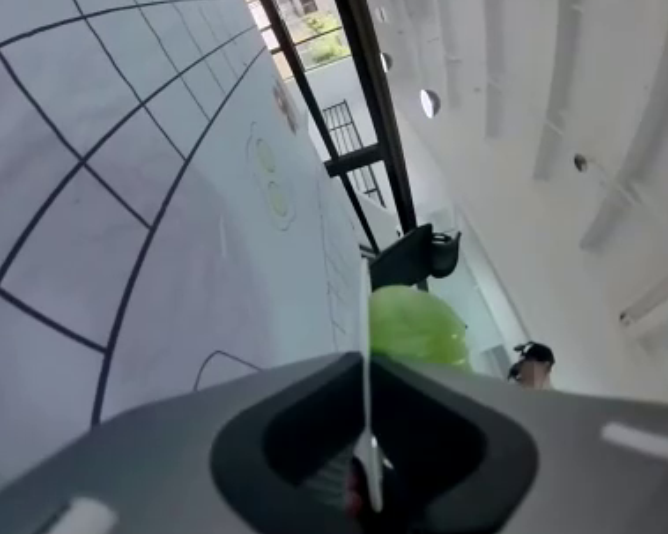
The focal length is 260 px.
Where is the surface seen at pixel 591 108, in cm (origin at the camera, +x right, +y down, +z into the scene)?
(304.0, -176.7, 194.9)

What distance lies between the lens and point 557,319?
294.2 centimetres

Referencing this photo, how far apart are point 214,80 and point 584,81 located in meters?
3.938

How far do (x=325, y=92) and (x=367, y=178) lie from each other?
9.147 ft

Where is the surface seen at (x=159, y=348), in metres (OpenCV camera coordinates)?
(-0.085, 0.042, 0.120)

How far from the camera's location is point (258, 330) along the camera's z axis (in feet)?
0.695

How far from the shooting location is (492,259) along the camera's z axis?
3.543 meters

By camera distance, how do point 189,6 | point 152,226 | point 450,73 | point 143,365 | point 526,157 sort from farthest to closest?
point 450,73 → point 526,157 → point 189,6 → point 152,226 → point 143,365

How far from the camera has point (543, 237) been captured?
10.879 ft

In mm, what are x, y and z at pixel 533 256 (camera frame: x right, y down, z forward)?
(2902, -68, 3308)

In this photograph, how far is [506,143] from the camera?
3.857 metres

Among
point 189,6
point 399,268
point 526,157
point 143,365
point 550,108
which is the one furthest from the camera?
point 526,157

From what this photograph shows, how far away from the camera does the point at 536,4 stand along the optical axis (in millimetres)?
1721

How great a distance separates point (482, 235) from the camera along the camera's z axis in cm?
372.3

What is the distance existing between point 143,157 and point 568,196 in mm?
4575

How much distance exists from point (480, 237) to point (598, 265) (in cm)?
183.4

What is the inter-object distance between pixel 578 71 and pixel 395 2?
3.945 m

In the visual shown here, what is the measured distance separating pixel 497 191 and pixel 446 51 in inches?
115.97

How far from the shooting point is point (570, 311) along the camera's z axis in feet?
9.512

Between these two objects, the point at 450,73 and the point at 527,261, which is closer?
the point at 527,261

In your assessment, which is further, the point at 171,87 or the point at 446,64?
the point at 446,64

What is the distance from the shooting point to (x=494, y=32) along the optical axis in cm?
264.6

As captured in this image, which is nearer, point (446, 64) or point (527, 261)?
point (527, 261)
